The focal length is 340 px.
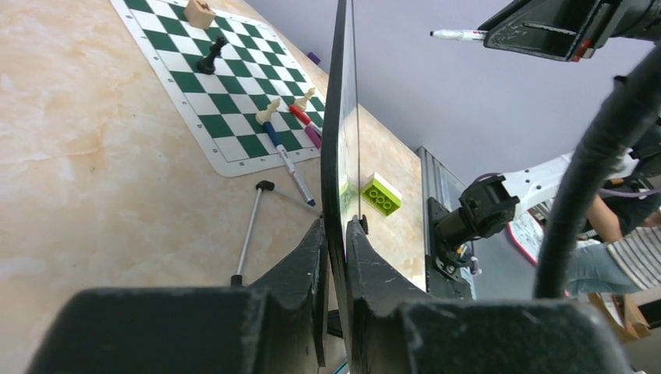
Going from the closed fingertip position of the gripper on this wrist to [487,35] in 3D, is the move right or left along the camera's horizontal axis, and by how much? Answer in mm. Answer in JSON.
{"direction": "right", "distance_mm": 137}

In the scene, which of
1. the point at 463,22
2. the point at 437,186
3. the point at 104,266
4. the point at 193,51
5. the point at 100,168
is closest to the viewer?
the point at 104,266

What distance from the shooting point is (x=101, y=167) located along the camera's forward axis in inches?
11.83

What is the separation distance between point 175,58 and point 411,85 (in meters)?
0.545

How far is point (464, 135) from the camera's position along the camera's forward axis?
0.869m

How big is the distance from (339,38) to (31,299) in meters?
0.256

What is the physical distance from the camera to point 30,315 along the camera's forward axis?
21.5 cm

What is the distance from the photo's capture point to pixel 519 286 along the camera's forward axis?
0.786 m

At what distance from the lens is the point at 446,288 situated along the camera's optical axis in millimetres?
562

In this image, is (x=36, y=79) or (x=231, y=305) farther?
(x=36, y=79)

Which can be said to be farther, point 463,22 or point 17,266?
point 463,22

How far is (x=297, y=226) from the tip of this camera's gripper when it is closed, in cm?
28.0

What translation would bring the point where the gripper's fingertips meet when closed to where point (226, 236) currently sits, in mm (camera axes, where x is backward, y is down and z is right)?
(-197, 32, -113)

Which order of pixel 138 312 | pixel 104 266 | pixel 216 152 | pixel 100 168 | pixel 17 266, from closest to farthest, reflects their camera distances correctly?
pixel 138 312 < pixel 17 266 < pixel 104 266 < pixel 100 168 < pixel 216 152

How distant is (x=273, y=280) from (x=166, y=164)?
1.024ft

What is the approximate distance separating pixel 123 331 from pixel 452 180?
944 mm

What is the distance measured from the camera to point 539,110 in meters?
0.796

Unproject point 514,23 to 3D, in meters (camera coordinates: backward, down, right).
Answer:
(-0.296, -0.145, 0.158)

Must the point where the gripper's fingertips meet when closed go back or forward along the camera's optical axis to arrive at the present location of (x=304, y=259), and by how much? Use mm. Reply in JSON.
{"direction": "back", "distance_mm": 51}

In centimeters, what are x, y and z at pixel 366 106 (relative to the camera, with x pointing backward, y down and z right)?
(-86.5, -20.7, 7.9)

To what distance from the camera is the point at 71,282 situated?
0.782 feet

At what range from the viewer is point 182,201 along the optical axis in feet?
1.103

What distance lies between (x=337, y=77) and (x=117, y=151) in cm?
27.8

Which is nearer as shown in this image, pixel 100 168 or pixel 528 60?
pixel 100 168

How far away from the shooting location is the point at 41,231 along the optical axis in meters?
0.244

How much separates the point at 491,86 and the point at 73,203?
811 millimetres

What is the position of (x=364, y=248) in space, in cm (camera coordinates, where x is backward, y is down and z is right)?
(-10.9, 2.0, 0.9)
